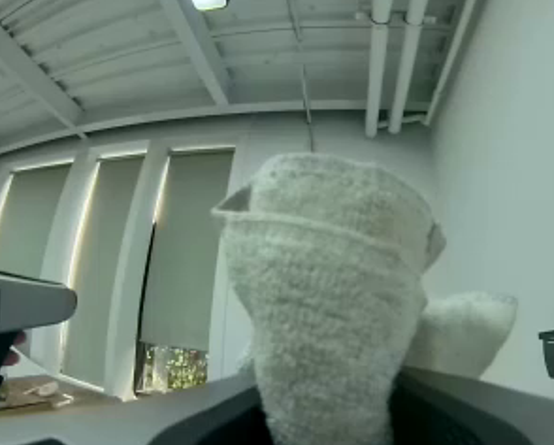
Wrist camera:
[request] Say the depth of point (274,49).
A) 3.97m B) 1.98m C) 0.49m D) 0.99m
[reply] B)
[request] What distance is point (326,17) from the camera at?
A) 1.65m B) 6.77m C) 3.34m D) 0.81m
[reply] A)
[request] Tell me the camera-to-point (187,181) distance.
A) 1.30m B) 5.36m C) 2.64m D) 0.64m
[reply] C)
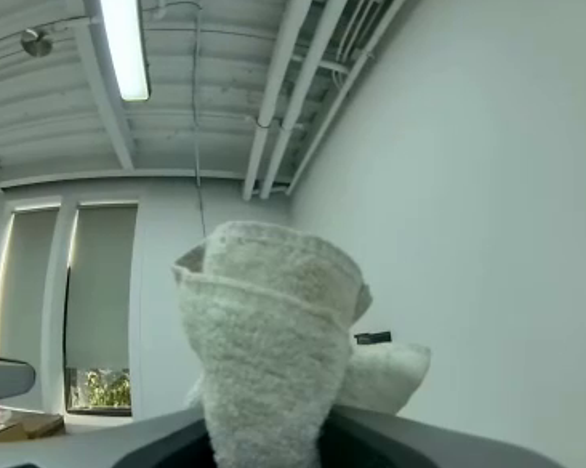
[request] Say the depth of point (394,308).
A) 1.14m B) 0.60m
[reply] A)
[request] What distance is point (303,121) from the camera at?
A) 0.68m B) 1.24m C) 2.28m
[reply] C)
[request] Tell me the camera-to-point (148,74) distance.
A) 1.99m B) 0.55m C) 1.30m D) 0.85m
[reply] C)
